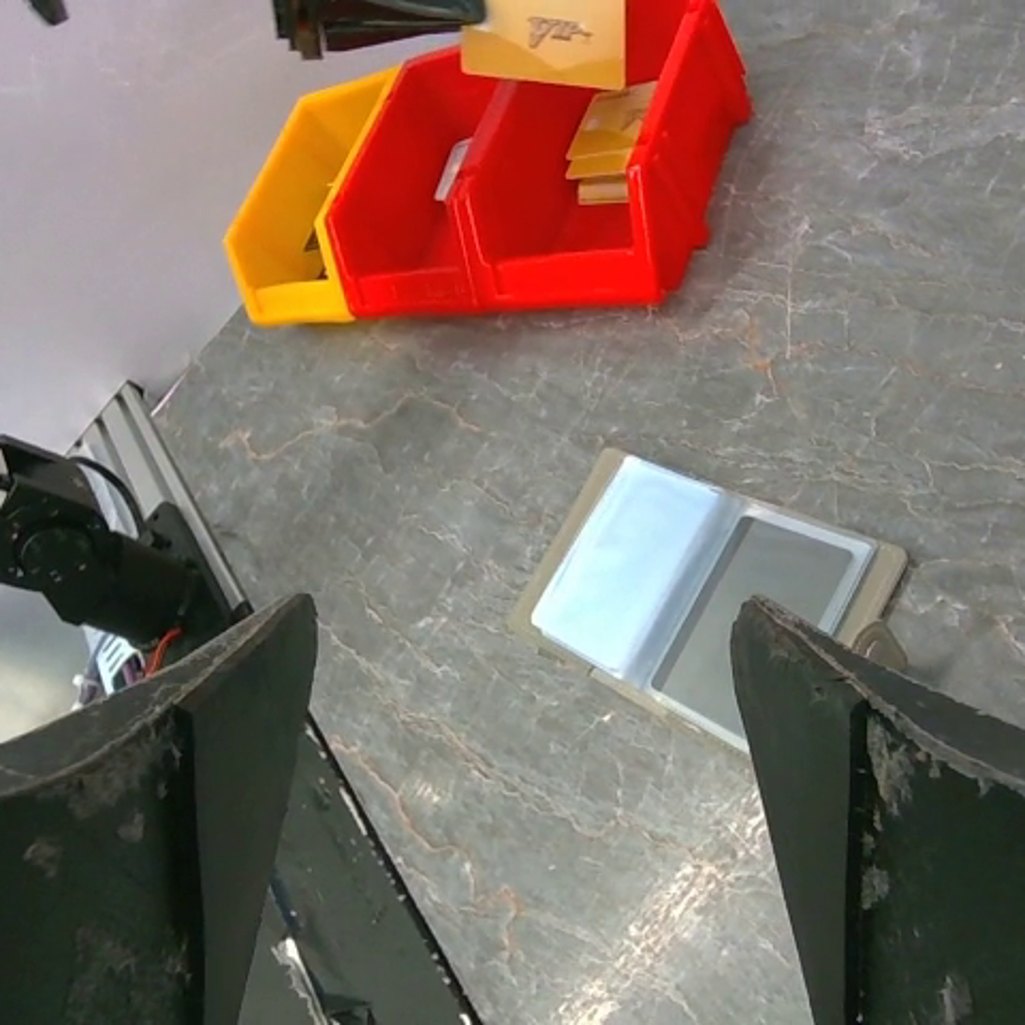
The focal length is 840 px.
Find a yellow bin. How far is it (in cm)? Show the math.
Pixel: (276, 244)
Endpoints: (281, 323), (322, 90)
Apparent size = sqrt((322 - 281)^2 + (323 - 90)^2) = 237 px
Real size ≈ 18.4 cm
Depth = focal length * real size / apparent size = 840 * 18.4 / 237 = 65.2 cm
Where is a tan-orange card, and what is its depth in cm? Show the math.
Pixel: (532, 41)
Endpoints: (462, 44), (624, 44)
Apparent size = 624 - 462 = 162 px
Real size ≈ 8.3 cm
Depth = focal length * real size / apparent size = 840 * 8.3 / 162 = 43.0 cm
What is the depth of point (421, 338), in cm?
56.4
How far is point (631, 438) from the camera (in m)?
0.43
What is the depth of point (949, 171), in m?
0.39
